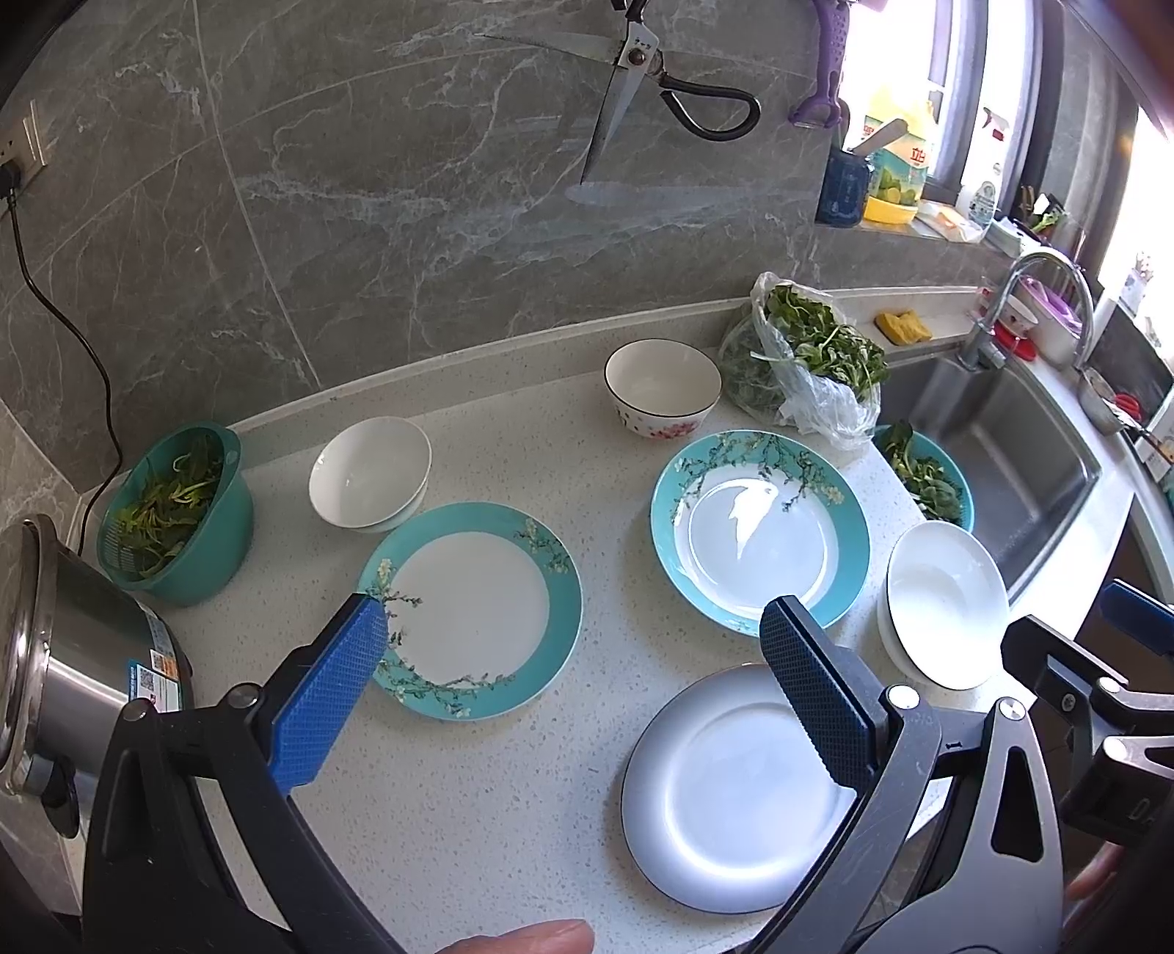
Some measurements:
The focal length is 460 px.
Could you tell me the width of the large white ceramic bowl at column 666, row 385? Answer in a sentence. Side to side, the width of the large white ceramic bowl at column 666, row 385 is about 110 mm.
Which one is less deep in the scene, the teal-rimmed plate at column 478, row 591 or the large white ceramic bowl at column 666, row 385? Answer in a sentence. In the comparison between the teal-rimmed plate at column 478, row 591 and the large white ceramic bowl at column 666, row 385, the closer to the camera is the teal-rimmed plate.
